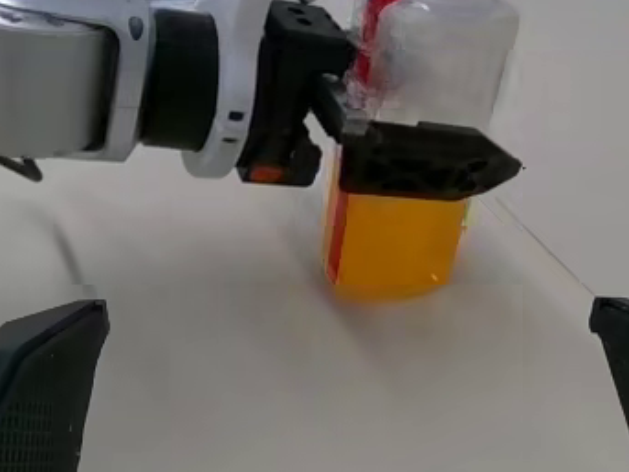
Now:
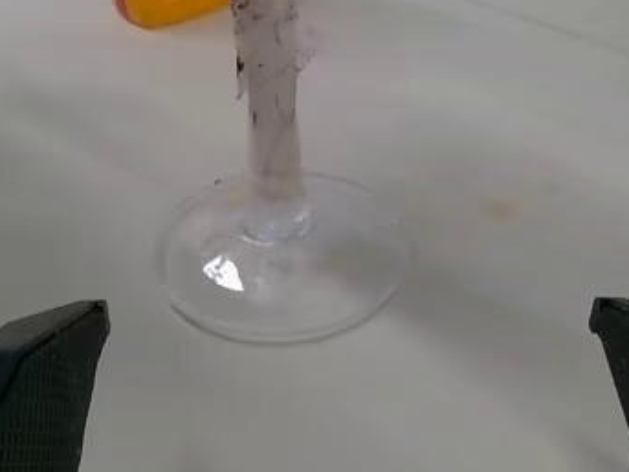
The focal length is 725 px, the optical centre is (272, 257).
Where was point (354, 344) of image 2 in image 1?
out of view
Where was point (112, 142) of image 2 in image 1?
[289, 433]
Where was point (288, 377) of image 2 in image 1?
out of view
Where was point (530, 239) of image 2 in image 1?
out of view
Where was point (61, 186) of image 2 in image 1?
out of view
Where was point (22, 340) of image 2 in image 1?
on the gripper
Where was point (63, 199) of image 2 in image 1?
out of view
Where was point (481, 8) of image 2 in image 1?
out of view
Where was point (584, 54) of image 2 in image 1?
out of view
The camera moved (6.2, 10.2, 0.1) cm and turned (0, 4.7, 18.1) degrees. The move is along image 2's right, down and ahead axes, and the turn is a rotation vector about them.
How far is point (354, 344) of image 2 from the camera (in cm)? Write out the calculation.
Match in image 1: out of view, so can't triangulate
Depth ≈ 17.5 cm
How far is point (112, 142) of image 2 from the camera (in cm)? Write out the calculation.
Match in image 1: (289, 433)
Lens distortion: small
Without the rotation = (289, 433) rotated by (0, -4.7, -18.1) degrees = (284, 428)
Parallax in y = 428 - 142 = 286 px
Pixels from centre = 428 - 257 = 171 px
Depth = (focal length * move down - pixels from centre * move ahead) / parallax = (725 * 10.2 - 171 * 0.1) / 286 = (7395 - 17.1) / 286 = 7377.9 / 286 = 25.8 cm
